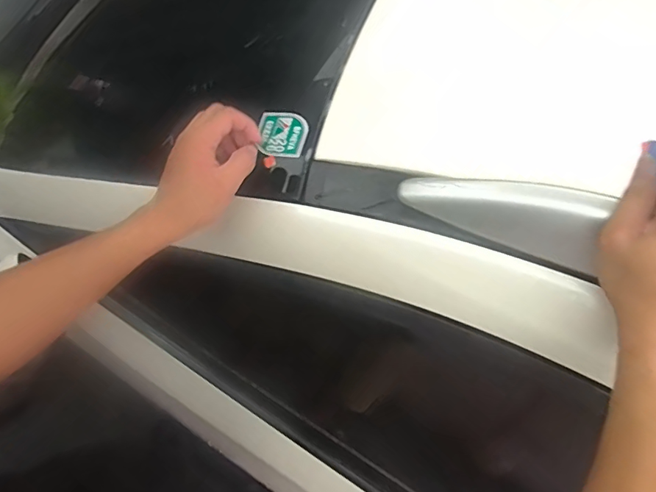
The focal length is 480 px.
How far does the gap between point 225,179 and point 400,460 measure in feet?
2.37

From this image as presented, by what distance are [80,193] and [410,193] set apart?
68.6 cm

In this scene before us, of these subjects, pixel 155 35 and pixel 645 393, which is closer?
pixel 645 393

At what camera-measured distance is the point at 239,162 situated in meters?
0.45

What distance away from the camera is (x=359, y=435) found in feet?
3.11

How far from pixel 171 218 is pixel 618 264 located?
0.36 metres

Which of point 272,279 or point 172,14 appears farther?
point 172,14

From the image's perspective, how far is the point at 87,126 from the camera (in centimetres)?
175.3

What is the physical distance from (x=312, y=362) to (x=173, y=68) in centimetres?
140.6

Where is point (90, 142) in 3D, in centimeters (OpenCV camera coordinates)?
(-92.0, -40.2, 179.4)

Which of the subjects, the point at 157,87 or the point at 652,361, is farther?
the point at 157,87

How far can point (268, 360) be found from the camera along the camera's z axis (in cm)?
96.3

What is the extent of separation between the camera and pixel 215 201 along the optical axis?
448mm

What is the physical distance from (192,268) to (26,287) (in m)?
0.49

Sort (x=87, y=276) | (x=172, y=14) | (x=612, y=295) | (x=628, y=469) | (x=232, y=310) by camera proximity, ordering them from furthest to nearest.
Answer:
(x=172, y=14), (x=232, y=310), (x=87, y=276), (x=612, y=295), (x=628, y=469)

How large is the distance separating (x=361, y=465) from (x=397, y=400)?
0.564 ft

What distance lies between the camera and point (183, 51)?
5.961ft

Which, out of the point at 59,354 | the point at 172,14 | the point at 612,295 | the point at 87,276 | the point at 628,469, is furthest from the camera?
the point at 172,14

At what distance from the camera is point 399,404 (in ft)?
3.12

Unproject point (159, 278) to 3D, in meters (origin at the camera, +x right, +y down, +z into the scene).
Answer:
(-0.311, 0.059, 0.868)

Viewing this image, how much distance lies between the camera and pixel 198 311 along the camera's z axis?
922 millimetres

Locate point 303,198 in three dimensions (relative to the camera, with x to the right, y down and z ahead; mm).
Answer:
(-26, -49, 494)

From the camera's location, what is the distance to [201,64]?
6.160 ft
